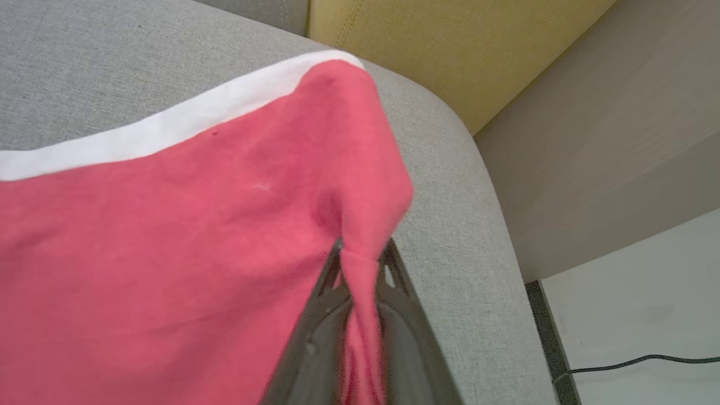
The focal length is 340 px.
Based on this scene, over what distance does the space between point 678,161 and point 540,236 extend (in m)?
0.186

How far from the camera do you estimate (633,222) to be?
0.494 meters

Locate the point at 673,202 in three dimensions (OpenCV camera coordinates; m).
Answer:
(0.428, 0.000, 0.458)

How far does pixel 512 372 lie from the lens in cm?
22.6

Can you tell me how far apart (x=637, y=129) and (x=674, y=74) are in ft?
0.206

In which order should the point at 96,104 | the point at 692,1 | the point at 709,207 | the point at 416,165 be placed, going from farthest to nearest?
the point at 709,207
the point at 692,1
the point at 416,165
the point at 96,104

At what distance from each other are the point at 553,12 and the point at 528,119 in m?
0.153

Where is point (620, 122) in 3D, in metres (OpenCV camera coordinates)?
(0.309, -0.094, 0.405)

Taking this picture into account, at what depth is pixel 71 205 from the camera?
0.155m

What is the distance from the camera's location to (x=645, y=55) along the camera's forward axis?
38.8 cm

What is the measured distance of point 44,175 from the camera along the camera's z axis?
0.159 metres

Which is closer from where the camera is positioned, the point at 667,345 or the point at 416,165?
the point at 416,165

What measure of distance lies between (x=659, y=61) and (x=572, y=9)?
11.1 centimetres

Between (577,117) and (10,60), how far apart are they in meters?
0.548

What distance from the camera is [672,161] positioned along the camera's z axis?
1.205 feet

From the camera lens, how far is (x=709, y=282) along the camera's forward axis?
481 mm

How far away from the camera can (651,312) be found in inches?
20.58

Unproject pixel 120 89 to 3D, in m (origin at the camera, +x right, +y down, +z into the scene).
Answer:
(-0.140, -0.066, 0.201)

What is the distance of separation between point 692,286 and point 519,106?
1.229ft

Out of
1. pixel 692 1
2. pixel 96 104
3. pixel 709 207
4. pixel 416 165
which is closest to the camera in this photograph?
pixel 96 104

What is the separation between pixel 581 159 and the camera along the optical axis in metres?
0.442

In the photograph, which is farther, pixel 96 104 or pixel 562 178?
pixel 562 178

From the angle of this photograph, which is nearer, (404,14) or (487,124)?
(404,14)
